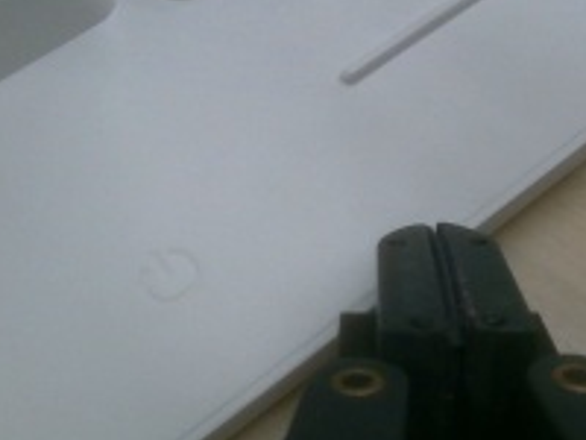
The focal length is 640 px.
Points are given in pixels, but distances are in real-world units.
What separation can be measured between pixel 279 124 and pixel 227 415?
5.3 centimetres

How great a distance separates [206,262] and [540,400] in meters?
0.058

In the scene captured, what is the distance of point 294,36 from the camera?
0.131 metres

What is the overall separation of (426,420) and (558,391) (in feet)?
0.053

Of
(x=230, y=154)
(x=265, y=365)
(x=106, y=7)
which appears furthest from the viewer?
(x=106, y=7)

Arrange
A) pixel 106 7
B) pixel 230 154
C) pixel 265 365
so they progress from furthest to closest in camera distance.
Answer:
pixel 106 7 → pixel 230 154 → pixel 265 365

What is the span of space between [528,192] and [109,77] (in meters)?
0.085

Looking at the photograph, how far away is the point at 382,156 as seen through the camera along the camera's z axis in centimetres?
10.9

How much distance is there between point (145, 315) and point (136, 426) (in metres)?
0.017

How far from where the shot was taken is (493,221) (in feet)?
0.327

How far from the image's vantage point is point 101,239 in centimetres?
11.1

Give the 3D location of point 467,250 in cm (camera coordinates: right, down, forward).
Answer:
(2.4, 0.4, 8.7)

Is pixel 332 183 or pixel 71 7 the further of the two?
pixel 71 7

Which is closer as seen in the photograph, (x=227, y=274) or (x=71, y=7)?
(x=227, y=274)

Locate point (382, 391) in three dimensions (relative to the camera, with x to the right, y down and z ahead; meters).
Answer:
(0.009, 0.018, 0.064)

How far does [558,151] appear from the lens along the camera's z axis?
0.107 meters

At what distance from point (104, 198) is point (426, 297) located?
0.064 metres

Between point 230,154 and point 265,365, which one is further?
point 230,154

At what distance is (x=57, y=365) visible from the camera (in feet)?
0.327

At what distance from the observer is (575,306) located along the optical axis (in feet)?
0.365

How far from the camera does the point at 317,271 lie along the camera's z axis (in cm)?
10.0

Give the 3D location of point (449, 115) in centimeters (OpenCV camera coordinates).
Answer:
(2.8, -1.8, 11.1)

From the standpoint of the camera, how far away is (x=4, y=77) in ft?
0.453
